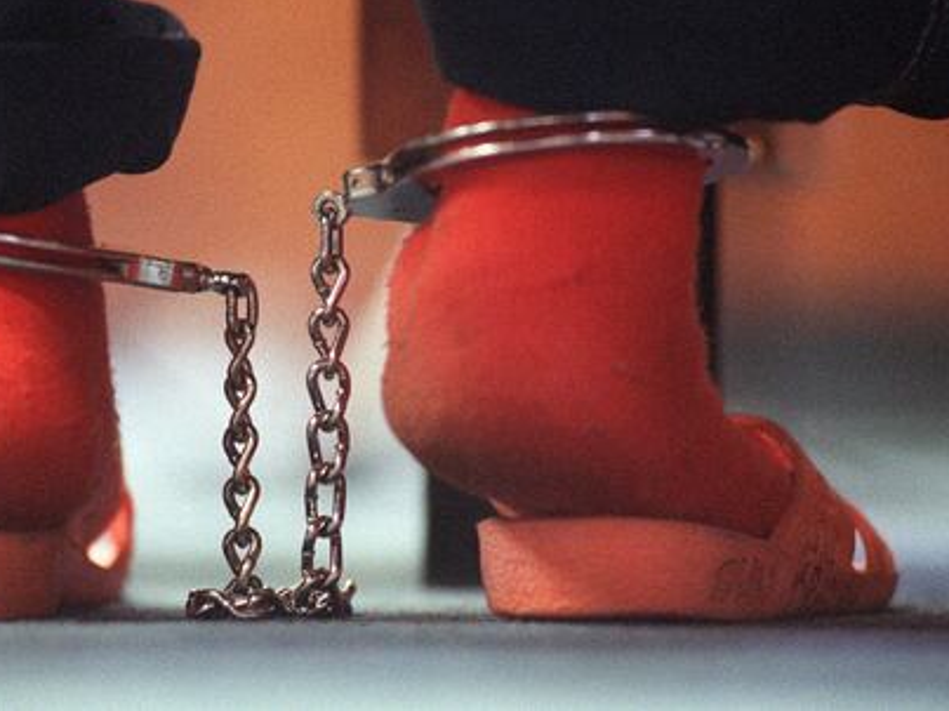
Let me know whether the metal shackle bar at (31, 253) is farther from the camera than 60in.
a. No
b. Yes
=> a
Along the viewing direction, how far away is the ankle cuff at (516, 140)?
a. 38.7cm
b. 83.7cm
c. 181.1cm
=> b
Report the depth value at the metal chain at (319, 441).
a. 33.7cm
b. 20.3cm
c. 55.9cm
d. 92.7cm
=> d
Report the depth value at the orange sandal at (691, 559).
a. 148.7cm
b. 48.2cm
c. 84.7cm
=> c
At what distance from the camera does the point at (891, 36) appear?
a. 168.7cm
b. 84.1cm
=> b
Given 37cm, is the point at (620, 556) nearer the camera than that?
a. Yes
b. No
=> b
